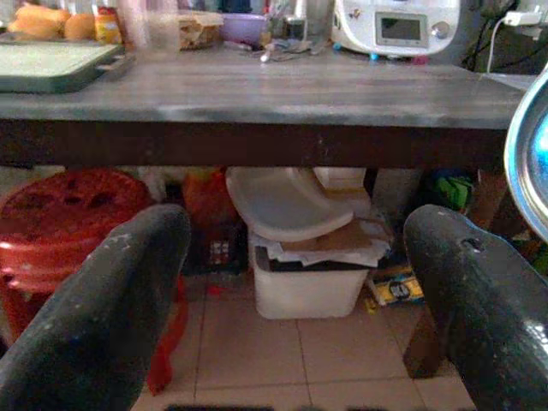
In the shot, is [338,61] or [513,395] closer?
[513,395]

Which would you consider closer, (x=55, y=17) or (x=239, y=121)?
(x=239, y=121)

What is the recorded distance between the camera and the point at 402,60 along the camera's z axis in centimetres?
80.6

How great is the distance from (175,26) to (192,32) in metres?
0.083

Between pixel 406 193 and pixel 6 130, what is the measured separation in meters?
1.156

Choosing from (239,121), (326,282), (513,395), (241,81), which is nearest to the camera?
(513,395)

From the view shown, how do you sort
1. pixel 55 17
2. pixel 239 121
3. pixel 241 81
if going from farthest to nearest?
pixel 55 17
pixel 241 81
pixel 239 121

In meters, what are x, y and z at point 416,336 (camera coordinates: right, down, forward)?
(0.340, 0.327, 0.850)

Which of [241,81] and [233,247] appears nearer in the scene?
[241,81]

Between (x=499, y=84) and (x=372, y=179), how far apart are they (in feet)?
1.791

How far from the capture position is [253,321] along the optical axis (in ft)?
3.320

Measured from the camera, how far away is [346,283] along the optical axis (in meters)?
0.952

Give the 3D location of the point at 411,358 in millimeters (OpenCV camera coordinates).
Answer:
(345, 402, 895)

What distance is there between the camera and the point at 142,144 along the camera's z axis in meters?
0.462

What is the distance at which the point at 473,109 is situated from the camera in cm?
51.1

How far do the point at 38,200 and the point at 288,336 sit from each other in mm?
701

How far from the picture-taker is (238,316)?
1.019 meters

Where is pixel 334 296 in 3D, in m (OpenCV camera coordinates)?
(0.159, 0.264, 0.982)

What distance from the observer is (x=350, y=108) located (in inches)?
19.01

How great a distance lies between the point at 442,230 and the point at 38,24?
81.8 centimetres

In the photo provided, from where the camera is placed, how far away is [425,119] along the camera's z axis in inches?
18.64

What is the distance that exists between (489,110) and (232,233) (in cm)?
76.1

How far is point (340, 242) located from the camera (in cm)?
95.2
